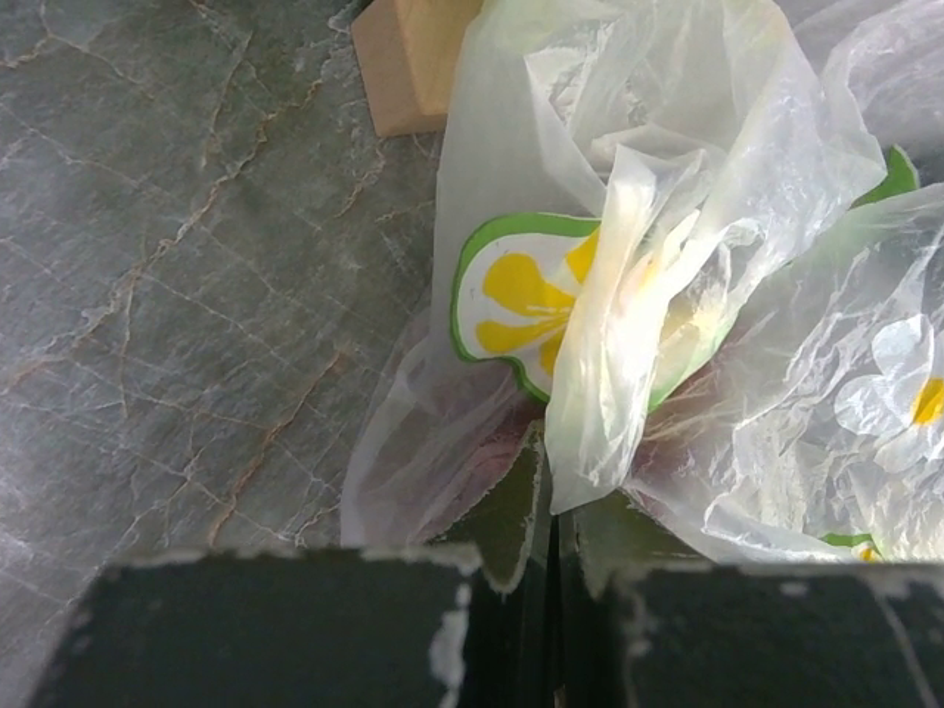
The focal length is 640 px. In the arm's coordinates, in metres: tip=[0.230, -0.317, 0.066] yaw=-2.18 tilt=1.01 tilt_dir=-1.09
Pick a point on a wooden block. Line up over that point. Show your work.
Wooden block: at (406, 30)
Spot straight below the gripper: (472, 417)
Offset right in the image ≈ -0.028 m
Offset up in the image ≈ 0.095 m
Image right, in the arm's axes = (cos(yaw), sin(yaw)) = (cos(-2.18), sin(-2.18)) = (-0.572, -0.820)
Image up, in the arm's axes = (-sin(yaw), cos(yaw)) = (0.820, -0.572)
Move = offset right × image right + offset up × image up = -0.028 × (-0.572, -0.820) + 0.095 × (0.820, -0.572) = (0.094, -0.031) m
New position = tip + move = (0.230, -0.317) + (0.094, -0.031) = (0.324, -0.348) m
Length of the move = √(0.094² + (-0.031)²) = 0.099 m
Lined up to begin with (within 0.02 m)? 0.099 ≥ 0.02, so no
